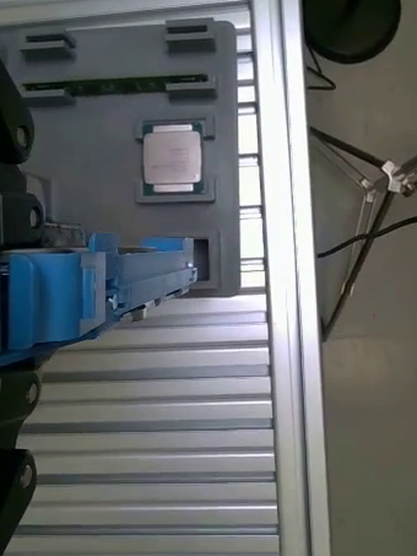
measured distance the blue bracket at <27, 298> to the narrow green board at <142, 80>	11.0 inches.
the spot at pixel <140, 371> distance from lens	14.8 inches.
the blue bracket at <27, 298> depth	3.7 inches.
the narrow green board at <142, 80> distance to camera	13.2 inches.
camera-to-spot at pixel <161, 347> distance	14.7 inches.
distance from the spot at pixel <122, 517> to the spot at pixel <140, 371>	4.5 inches.
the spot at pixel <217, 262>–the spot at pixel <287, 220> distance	2.5 inches.
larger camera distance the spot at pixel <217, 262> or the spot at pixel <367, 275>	The spot at pixel <367, 275>.
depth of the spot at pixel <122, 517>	15.1 inches.
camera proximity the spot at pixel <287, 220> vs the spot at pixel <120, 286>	The spot at pixel <120, 286>.
